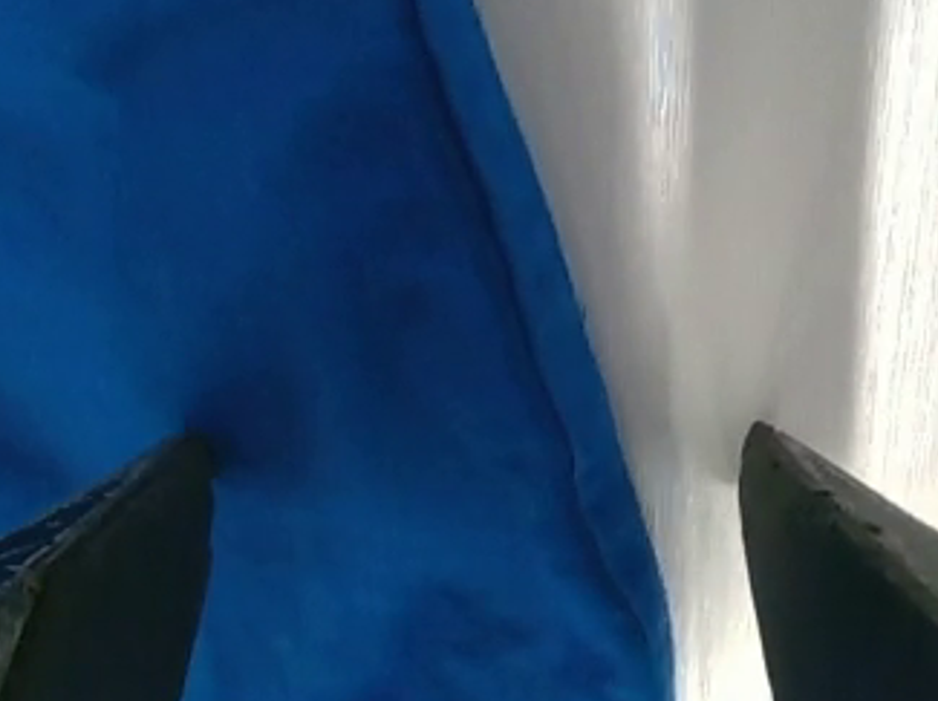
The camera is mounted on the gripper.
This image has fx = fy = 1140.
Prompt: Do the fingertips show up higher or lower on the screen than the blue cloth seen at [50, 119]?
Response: lower

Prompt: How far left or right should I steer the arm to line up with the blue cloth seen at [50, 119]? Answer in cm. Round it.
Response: left by 5 cm

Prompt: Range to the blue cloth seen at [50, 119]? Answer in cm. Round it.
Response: roughly 13 cm

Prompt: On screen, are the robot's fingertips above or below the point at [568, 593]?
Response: above

